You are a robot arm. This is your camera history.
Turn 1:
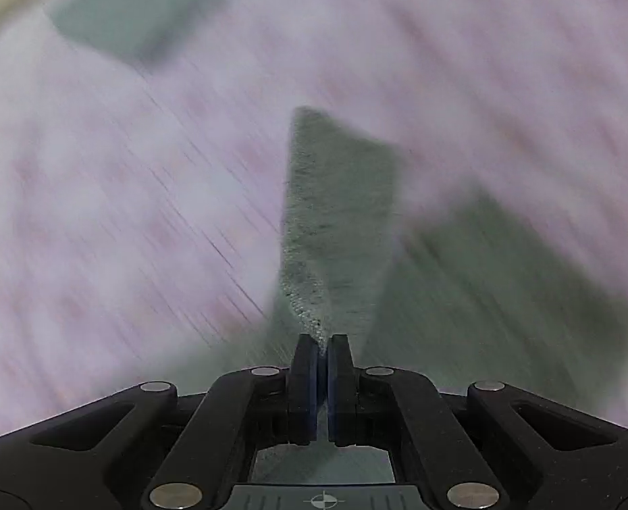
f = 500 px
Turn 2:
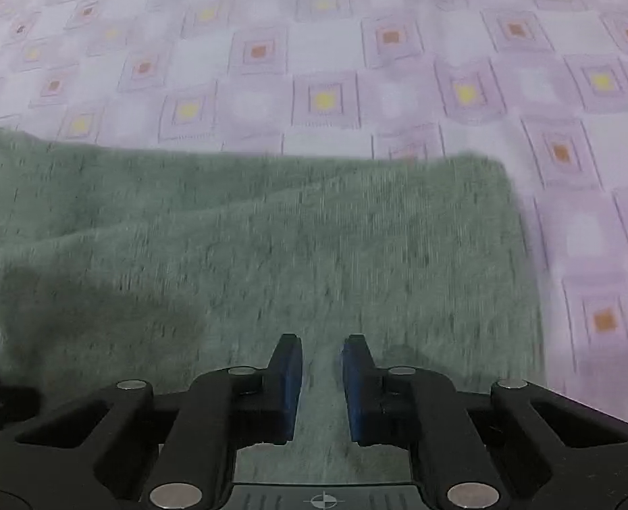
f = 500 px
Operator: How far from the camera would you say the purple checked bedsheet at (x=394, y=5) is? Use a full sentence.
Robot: In camera coordinates, the purple checked bedsheet at (x=394, y=5) has a depth of 27.2 cm.
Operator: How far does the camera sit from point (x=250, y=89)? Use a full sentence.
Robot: As far as I can tell, point (x=250, y=89) is 26.2 cm from the camera.
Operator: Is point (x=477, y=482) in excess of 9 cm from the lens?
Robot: Nope.
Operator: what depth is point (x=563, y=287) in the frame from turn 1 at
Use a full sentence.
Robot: The z-distance from the camera to point (x=563, y=287) in the frame from turn 1 is 23.6 cm.
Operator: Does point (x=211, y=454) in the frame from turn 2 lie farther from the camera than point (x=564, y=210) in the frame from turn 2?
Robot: Nope.
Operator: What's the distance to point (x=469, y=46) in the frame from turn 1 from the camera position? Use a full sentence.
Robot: The z-distance from the camera to point (x=469, y=46) in the frame from turn 1 is 33.6 cm.
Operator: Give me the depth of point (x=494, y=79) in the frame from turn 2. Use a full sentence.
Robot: The estimated depth of point (x=494, y=79) in the frame from turn 2 from the camera is 23.5 cm.
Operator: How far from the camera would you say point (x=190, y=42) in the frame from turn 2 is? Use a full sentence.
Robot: The range from the camera to point (x=190, y=42) in the frame from turn 2 is 28.9 cm.
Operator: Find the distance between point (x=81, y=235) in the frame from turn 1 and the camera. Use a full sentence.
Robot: The camera is separated from point (x=81, y=235) in the frame from turn 1 by 34.9 cm.
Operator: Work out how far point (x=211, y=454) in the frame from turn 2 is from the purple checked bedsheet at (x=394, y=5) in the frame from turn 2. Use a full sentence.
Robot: The vector from point (x=211, y=454) in the frame from turn 2 to the purple checked bedsheet at (x=394, y=5) in the frame from turn 2 has a length of 27.8 cm.
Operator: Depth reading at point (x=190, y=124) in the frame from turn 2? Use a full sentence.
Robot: The z-distance from the camera to point (x=190, y=124) in the frame from turn 2 is 25.9 cm.
